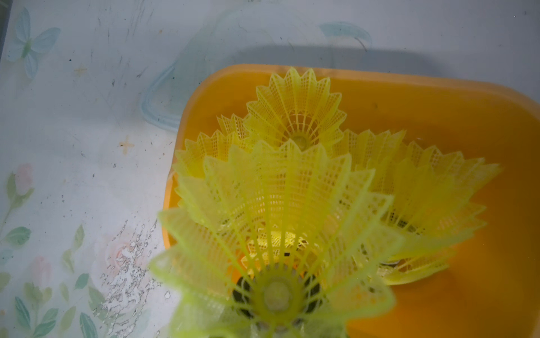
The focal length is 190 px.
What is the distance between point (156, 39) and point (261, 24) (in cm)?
14.5

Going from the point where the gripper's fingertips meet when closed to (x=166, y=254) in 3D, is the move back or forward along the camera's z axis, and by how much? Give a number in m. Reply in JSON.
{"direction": "back", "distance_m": 0.029}

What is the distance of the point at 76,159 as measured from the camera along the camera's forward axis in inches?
10.56

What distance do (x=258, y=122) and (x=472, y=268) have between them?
181 mm

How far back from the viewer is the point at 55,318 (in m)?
0.26

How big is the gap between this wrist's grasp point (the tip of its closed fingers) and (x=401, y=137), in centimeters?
12.0

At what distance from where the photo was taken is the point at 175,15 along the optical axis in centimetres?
25.0

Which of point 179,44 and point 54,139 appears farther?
point 54,139

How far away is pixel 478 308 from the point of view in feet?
0.40

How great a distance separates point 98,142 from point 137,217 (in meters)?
0.12

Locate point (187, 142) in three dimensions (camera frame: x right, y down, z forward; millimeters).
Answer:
(-61, -21, 137)

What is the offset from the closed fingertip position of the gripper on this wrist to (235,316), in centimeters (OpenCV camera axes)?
(-1.5, -0.1, -2.3)

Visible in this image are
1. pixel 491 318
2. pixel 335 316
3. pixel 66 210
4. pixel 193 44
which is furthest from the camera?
pixel 66 210

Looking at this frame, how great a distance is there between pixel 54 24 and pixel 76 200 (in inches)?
10.30

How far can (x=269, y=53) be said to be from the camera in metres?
0.22

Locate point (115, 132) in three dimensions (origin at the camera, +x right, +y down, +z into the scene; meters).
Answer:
(-0.213, -0.054, 0.257)

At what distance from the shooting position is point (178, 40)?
0.806 ft

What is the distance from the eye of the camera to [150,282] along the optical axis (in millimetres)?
231

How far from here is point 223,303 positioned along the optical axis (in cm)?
6.8

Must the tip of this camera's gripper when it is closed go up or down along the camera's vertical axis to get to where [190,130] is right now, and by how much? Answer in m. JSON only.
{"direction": "up", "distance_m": 0.084}

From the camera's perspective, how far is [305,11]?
212 mm

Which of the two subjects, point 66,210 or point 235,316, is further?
point 66,210

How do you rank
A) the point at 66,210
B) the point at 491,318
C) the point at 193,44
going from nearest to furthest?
1. the point at 491,318
2. the point at 193,44
3. the point at 66,210

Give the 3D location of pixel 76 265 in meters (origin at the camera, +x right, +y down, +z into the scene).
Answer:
(-0.266, 0.114, 0.257)

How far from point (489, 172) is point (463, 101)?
4.3 centimetres

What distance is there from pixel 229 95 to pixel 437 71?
196 mm

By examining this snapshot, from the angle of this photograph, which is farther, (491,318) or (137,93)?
(137,93)
